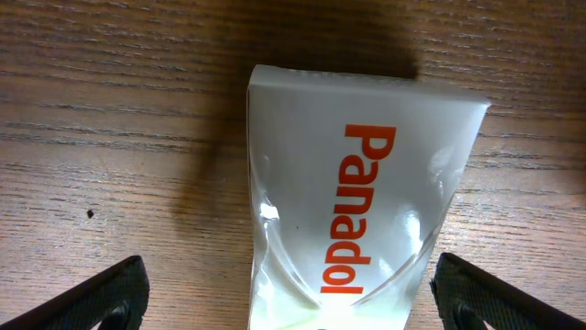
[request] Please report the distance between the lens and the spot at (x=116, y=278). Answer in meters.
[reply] Close to 0.079 m.
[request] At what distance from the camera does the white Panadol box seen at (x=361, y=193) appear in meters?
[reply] Estimated at 0.074 m.
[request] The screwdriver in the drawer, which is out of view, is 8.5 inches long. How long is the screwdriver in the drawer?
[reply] The screwdriver is 8.5 inches long.
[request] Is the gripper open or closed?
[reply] The gripper is open.
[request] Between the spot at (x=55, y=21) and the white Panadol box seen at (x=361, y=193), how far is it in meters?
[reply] That's roughly 0.094 m.
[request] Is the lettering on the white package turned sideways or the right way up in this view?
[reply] Turned sideways
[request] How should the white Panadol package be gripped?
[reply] Grip it gently by its two sides so it isn't crushed.
